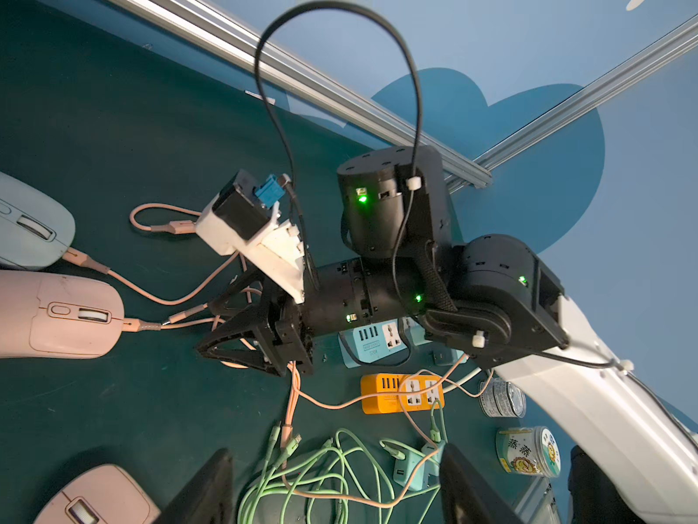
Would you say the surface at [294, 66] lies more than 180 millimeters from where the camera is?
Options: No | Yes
Yes
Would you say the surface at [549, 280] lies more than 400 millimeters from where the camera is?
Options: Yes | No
No
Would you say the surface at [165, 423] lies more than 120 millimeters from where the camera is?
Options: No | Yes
Yes
